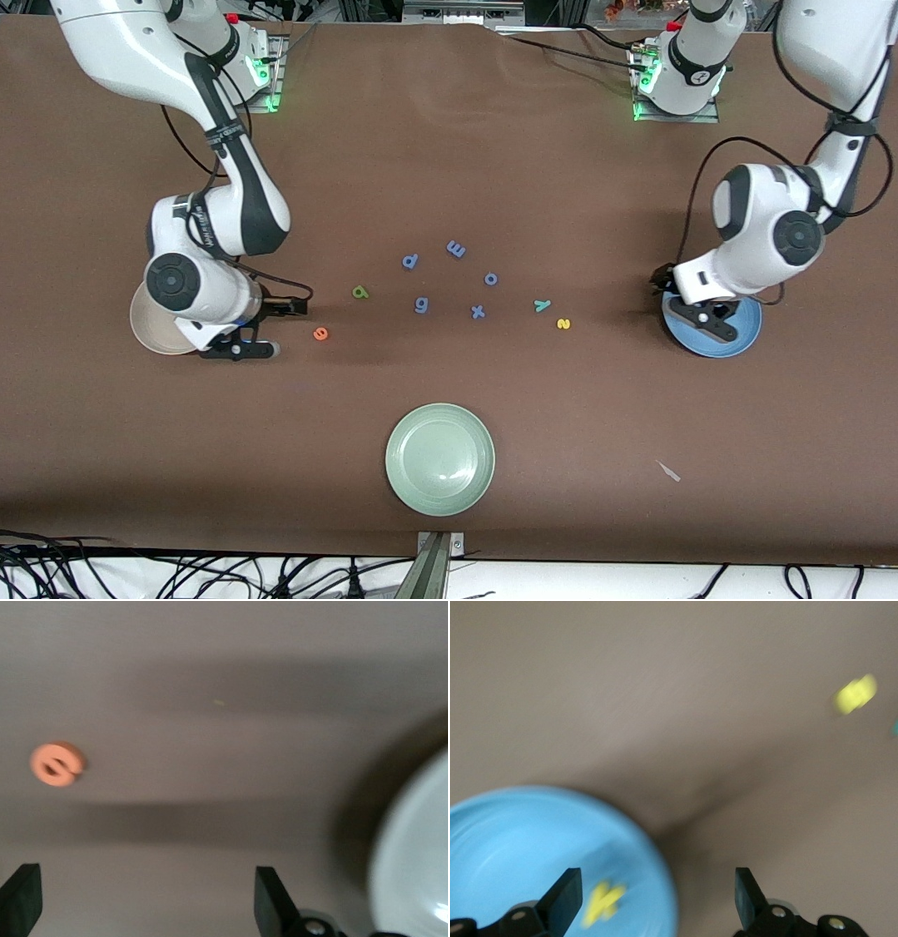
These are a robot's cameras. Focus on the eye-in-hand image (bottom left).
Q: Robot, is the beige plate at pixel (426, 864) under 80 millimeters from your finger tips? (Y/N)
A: N
